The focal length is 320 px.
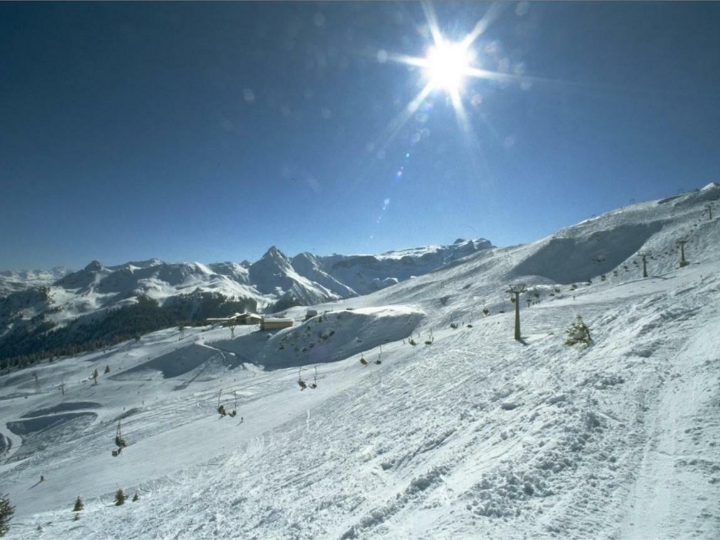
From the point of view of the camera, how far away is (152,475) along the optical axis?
1421cm

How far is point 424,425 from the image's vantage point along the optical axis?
9326mm

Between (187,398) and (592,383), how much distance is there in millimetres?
31900

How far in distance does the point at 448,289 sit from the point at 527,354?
4478 cm

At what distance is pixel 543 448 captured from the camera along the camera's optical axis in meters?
5.37

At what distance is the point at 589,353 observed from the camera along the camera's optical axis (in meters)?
9.40

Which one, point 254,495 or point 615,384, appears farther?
point 254,495

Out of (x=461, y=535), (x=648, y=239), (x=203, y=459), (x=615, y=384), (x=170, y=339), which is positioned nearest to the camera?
(x=461, y=535)

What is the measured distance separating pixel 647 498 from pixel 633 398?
8.64 feet

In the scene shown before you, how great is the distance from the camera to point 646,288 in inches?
884

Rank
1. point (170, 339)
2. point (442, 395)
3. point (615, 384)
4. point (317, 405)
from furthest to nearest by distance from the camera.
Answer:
point (170, 339) > point (317, 405) > point (442, 395) > point (615, 384)

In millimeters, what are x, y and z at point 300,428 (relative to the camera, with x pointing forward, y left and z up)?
(14496, 2774, -7316)

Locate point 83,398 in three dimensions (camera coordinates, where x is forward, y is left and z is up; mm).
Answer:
(35171, 31515, -14721)

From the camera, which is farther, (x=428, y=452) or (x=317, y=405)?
(x=317, y=405)

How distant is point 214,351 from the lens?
44.1 metres

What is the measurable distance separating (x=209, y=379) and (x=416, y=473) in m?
37.6

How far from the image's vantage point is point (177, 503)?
9591 mm

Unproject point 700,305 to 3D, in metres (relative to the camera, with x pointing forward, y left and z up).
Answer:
(9.10, -9.39, -1.00)

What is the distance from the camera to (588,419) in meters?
5.78

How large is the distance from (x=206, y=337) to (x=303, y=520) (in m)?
49.1

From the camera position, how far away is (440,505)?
16.2ft

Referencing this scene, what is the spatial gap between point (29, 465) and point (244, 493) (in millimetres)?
25526
